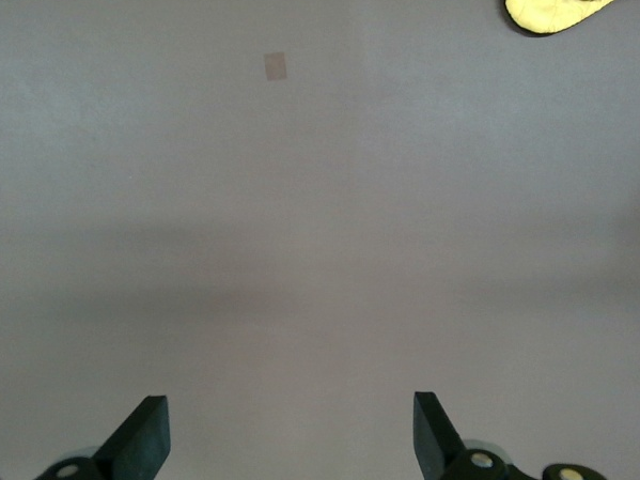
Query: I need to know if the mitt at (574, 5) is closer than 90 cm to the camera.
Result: yep
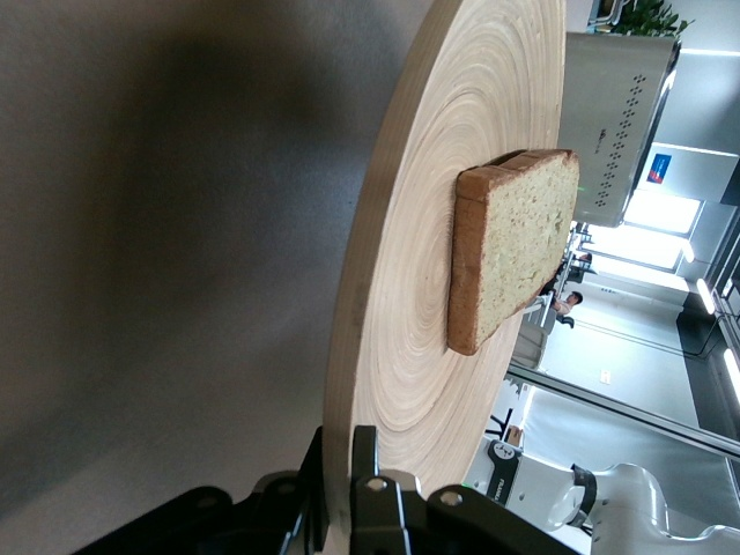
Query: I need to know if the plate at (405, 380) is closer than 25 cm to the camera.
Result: yep
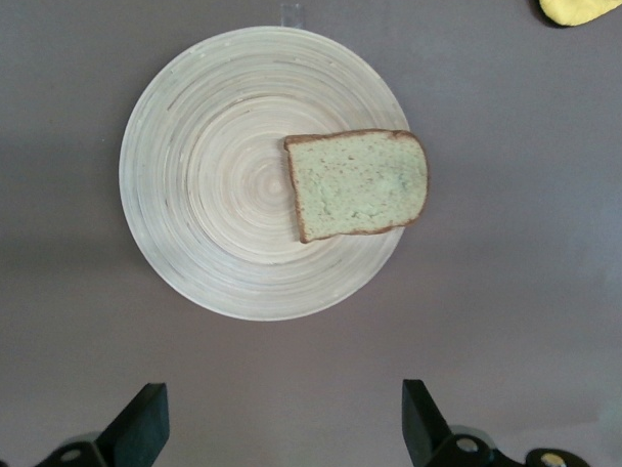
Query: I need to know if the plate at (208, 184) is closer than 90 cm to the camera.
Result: yep
